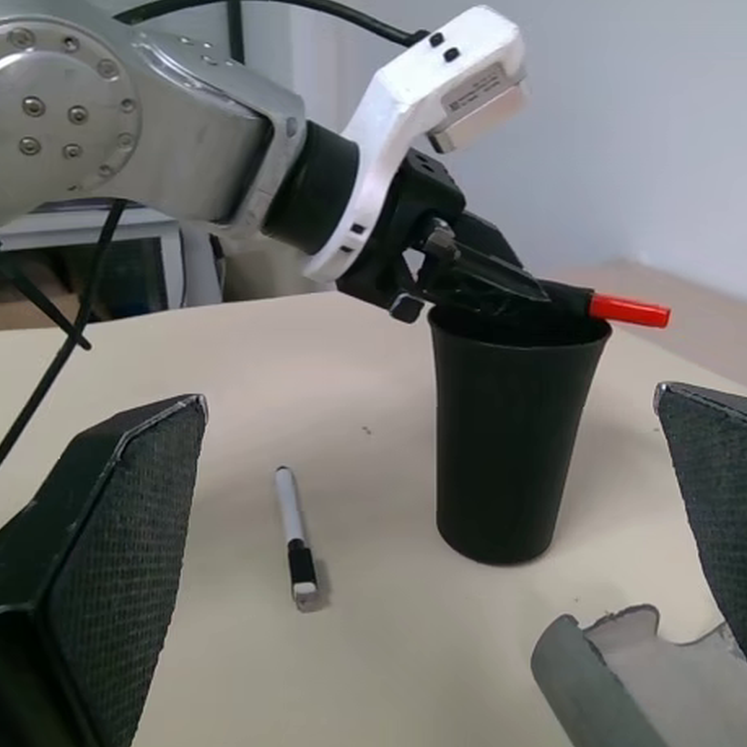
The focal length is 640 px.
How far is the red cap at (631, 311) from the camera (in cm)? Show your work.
Physical span ~ 3.4 cm
Opposite edges: (589, 304), (670, 318)
Span in pixels = sqrt((670 - 589)**2 + (318 - 304)**2) = 82 px
Distance = focal length * physical span / span in pixels = 640 * 3.4 / 82 = 26.5 cm
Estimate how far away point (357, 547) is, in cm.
31.8
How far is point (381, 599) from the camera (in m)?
0.287
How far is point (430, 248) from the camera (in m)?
0.242
